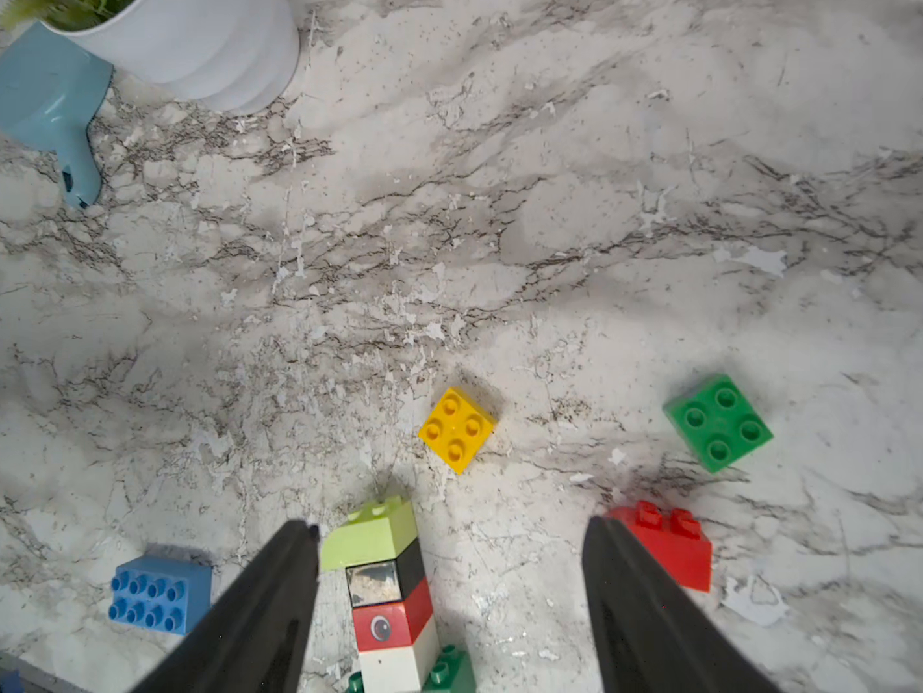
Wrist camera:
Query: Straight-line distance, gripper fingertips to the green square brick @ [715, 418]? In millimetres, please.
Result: 170 millimetres
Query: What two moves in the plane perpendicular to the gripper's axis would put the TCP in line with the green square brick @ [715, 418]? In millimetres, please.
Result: 128 millimetres to the right / 50 millimetres down
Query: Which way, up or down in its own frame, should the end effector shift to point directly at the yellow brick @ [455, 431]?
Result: down
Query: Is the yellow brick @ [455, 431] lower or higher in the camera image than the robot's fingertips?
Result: higher
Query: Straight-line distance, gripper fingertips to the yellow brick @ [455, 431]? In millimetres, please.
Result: 147 millimetres
